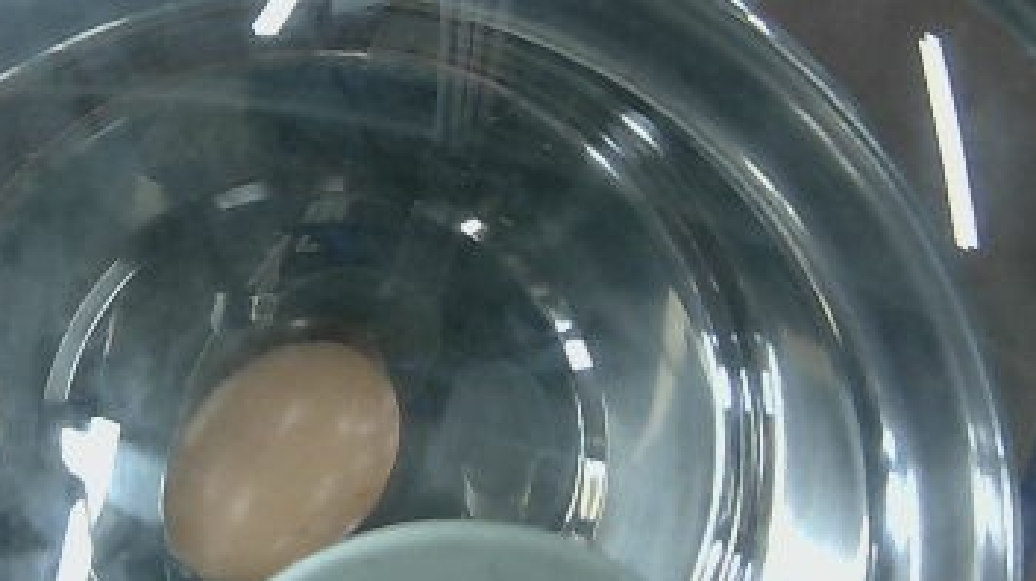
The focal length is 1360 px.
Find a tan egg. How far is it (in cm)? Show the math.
Pixel: (280, 462)
Edges: (166, 520), (395, 394)
Apparent size = sqrt((395 - 166)**2 + (520 - 394)**2) = 261 px
Actual size ~ 5.2 cm
Depth = focal length * actual size / apparent size = 1360 * 5.2 / 261 = 27.1 cm
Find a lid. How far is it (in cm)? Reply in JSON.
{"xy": [315, 159], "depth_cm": 24.8}
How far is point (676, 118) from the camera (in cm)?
22.8
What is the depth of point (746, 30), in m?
0.206
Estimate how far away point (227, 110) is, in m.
0.234
